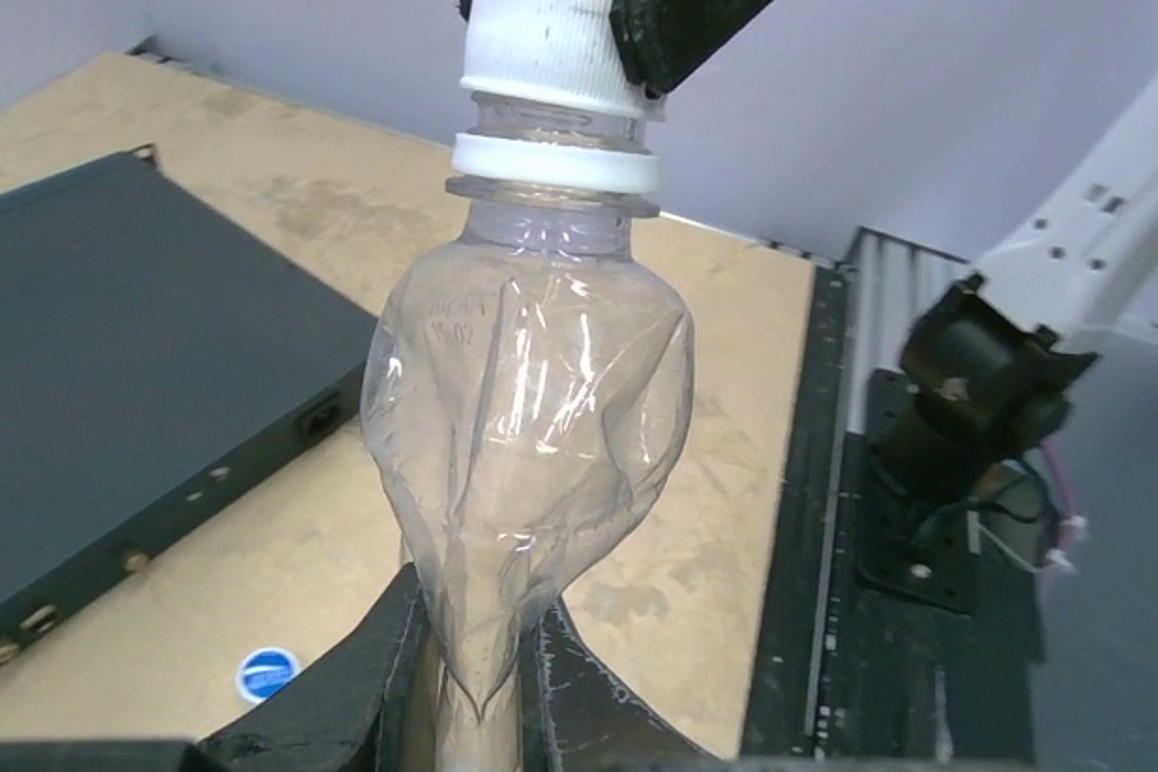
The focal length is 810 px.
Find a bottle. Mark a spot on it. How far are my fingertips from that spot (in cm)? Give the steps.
Where the fingertips would meet: at (485, 587), depth ≈ 14.8 cm
Bottle: at (529, 364), depth ≈ 11.0 cm
Forward = object depth - fingertip depth = 11.0 - 14.8 = -3.8 cm
Right of the fingertips ≈ 0.8 cm
Down from the fingertips ≈ -3.6 cm
Straight-line distance = √(forward² + right² + down²) = √((-3.8)² + 0.8² + (-3.6)²) = 5.3 cm
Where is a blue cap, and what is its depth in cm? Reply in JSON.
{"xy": [268, 666], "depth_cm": 38.9}
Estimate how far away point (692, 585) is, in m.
0.472
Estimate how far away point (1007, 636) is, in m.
0.470
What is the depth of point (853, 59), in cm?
64.4
